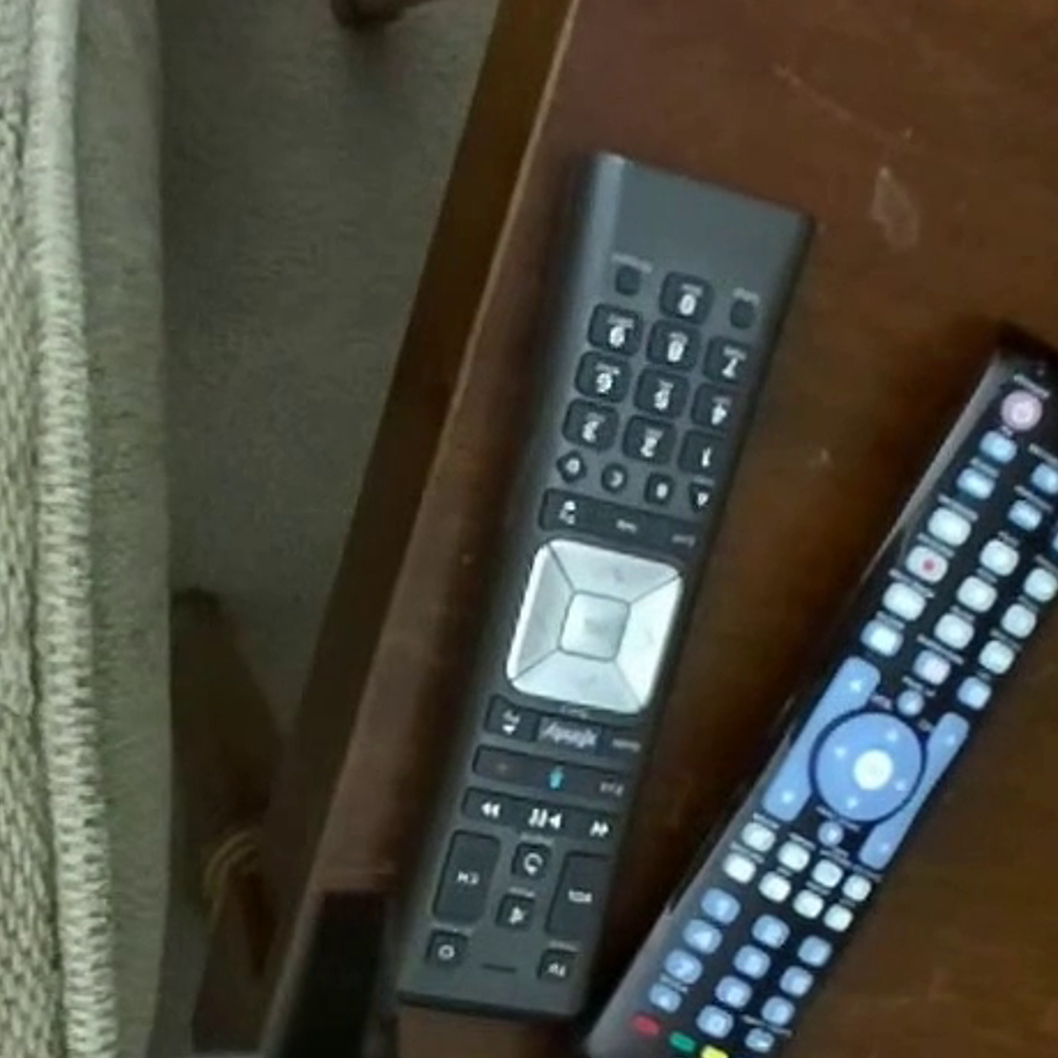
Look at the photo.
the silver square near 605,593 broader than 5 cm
no

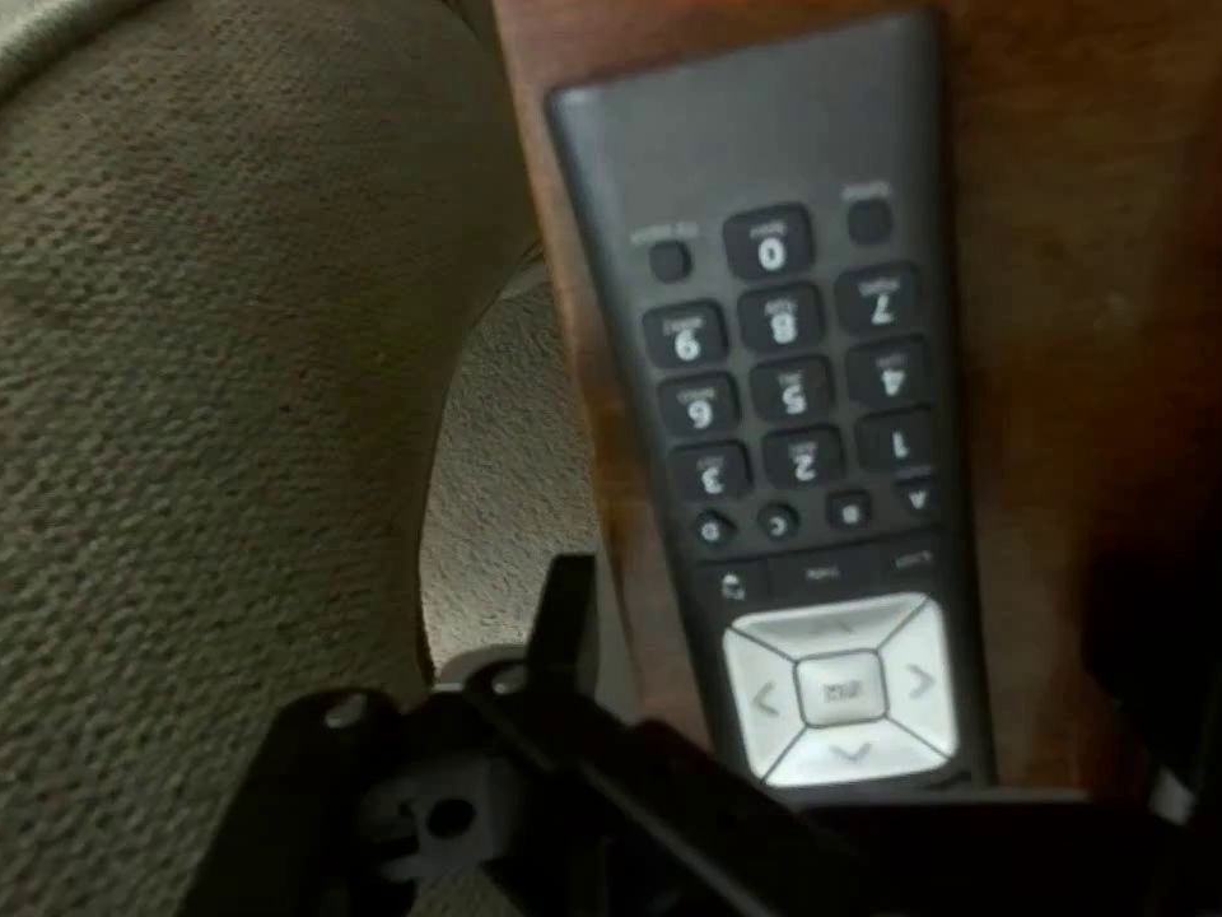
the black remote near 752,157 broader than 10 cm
no

